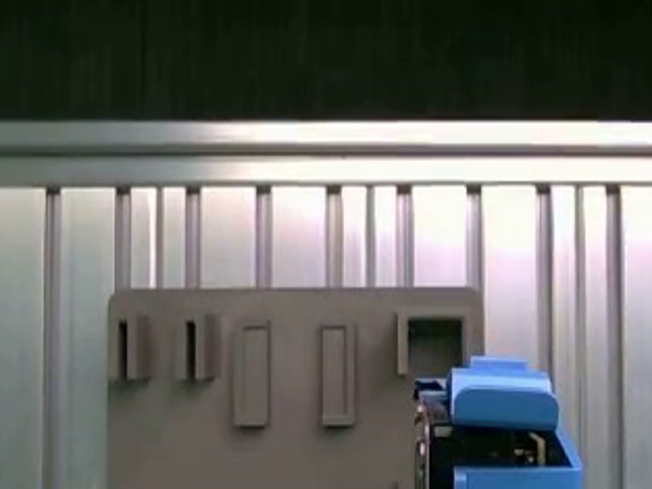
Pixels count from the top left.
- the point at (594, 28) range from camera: 129.2 cm
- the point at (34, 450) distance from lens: 47.0 cm
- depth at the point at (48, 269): 48.3 cm
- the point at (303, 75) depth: 132.5 cm
